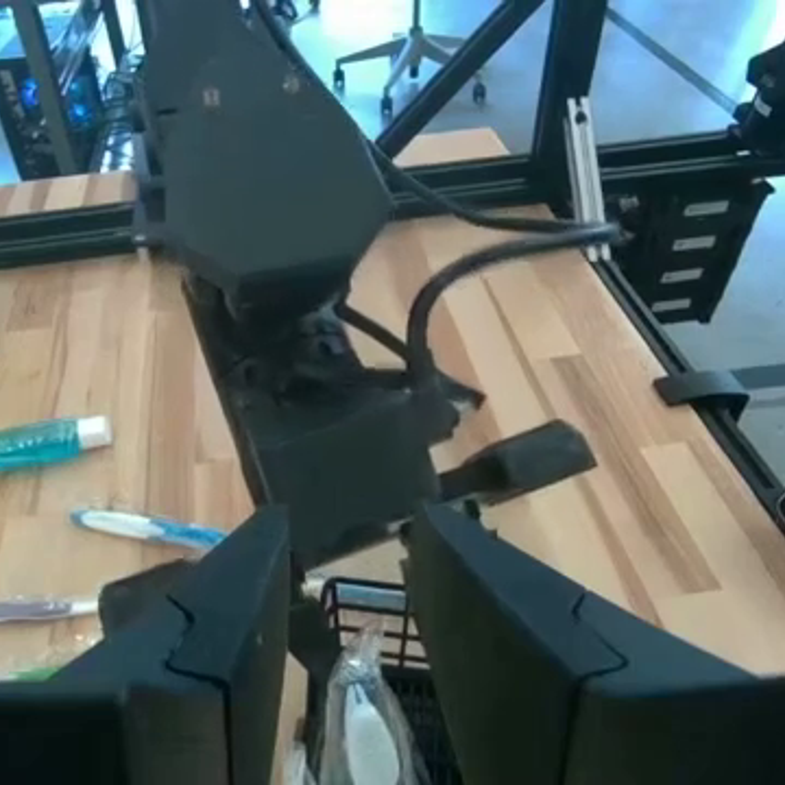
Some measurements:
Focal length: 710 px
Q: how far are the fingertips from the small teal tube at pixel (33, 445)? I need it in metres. Close to 0.447 m.
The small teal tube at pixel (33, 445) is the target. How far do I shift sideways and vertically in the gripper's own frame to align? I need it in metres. You'd move 0.198 m left and 0.150 m down.
